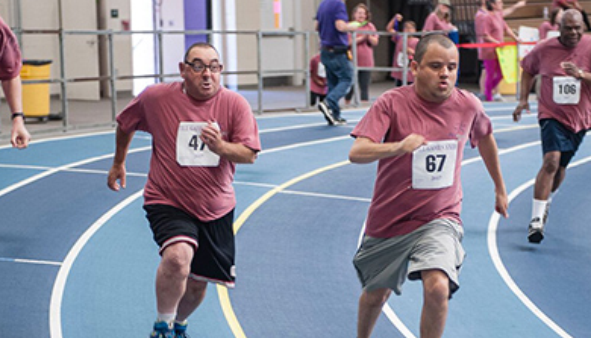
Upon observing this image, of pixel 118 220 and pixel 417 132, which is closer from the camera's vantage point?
pixel 417 132

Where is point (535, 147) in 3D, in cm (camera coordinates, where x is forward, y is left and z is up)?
(1679, -351, 31)

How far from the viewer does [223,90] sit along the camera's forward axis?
681cm

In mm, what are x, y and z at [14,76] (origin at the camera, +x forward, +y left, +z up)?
(7315, 1756, 577)

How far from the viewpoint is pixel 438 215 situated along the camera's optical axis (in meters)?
5.93

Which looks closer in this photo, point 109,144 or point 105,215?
point 105,215

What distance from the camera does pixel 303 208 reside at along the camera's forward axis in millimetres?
11929

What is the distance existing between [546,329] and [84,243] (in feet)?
13.7

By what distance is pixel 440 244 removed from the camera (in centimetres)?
578

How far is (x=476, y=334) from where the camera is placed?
7604mm

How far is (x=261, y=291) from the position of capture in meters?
8.54

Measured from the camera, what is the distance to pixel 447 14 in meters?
21.5

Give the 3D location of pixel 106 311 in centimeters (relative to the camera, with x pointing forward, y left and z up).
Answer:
(787, 128, -97)

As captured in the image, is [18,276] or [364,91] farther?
[364,91]

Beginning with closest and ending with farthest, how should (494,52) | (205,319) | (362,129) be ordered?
(362,129), (205,319), (494,52)

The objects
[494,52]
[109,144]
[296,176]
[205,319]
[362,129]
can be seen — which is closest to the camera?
[362,129]

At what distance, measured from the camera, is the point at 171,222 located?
6480 mm

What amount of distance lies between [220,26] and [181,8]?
1.46 meters

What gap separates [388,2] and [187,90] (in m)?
23.0

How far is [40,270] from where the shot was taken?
29.2 feet

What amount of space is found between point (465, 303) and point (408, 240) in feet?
8.60

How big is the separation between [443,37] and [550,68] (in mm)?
4607

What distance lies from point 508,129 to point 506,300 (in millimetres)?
10548
